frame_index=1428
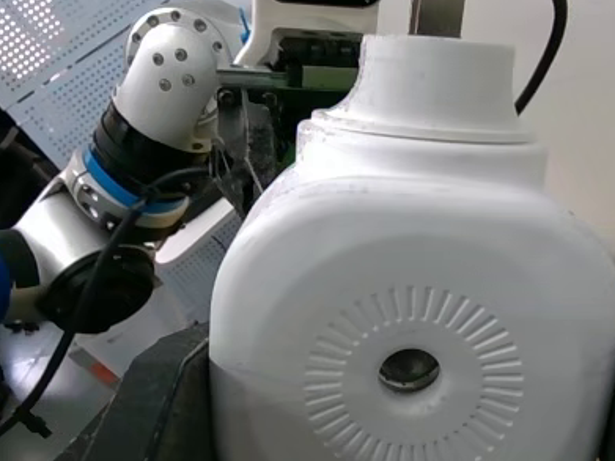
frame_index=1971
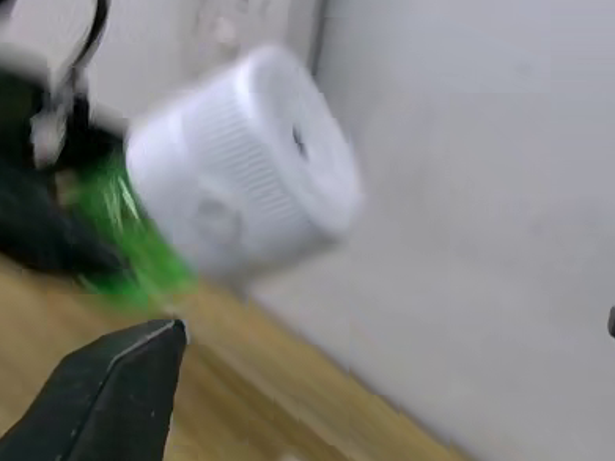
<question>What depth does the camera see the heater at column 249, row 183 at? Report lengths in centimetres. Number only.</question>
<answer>15.5</answer>
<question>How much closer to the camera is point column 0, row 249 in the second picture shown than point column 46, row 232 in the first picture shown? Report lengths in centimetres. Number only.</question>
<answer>16.7</answer>
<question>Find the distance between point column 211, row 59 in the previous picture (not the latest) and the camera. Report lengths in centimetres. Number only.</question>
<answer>30.8</answer>
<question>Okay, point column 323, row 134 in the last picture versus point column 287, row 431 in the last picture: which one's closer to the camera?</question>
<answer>point column 323, row 134 in the last picture</answer>
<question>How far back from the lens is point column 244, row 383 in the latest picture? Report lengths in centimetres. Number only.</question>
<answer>40.9</answer>
